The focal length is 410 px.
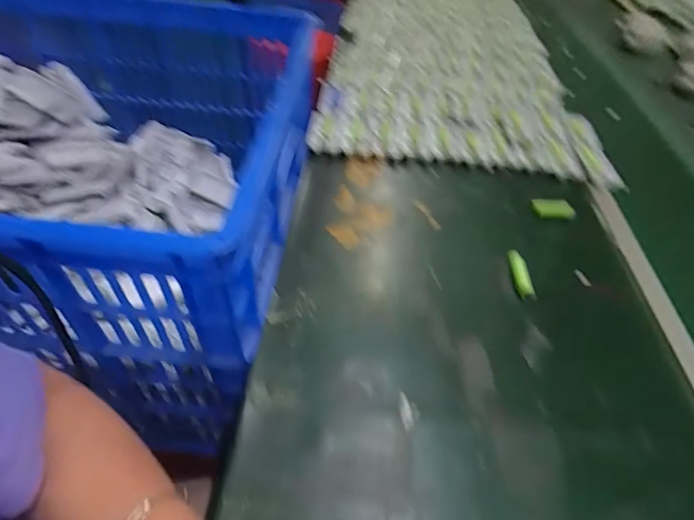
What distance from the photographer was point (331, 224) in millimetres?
506

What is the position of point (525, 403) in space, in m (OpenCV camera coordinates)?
(0.157, 0.127, 0.364)

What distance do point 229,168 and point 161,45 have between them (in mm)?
209

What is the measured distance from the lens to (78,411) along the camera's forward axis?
0.913 feet

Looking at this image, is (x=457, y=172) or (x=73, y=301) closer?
(x=73, y=301)

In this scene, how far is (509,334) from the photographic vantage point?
0.411 metres

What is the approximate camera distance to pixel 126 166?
61.1cm

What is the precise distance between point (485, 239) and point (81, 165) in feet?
1.956

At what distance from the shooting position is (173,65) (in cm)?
66.5

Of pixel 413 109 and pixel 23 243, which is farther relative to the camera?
pixel 413 109

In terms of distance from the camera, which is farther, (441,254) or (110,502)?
(441,254)

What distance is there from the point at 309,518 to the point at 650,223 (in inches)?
33.57

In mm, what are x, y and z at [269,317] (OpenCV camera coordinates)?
(-75, 56, 401)

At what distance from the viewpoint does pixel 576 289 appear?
47.2 cm

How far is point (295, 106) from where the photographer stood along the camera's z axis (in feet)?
2.254

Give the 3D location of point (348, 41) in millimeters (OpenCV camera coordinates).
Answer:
(3, -482, 912)

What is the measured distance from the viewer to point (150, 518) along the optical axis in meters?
0.236

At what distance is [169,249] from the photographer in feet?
0.881

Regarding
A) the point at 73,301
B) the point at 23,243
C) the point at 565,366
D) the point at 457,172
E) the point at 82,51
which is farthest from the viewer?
the point at 82,51

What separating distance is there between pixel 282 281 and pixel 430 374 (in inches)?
6.87

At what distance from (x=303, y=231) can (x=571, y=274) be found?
0.318 m

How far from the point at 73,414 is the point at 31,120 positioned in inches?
21.04

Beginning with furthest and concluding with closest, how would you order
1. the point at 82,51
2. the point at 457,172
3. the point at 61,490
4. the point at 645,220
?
the point at 645,220 > the point at 82,51 > the point at 457,172 > the point at 61,490
